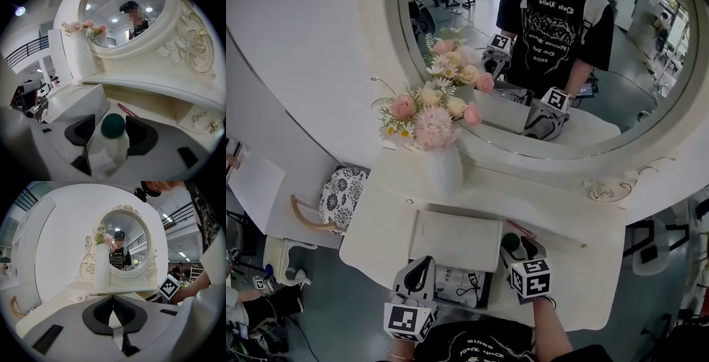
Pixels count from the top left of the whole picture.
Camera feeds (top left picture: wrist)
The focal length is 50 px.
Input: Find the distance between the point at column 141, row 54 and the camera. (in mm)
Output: 135 mm
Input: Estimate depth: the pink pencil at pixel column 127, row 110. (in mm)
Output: 140 mm
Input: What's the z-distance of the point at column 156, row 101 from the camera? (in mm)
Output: 136 mm
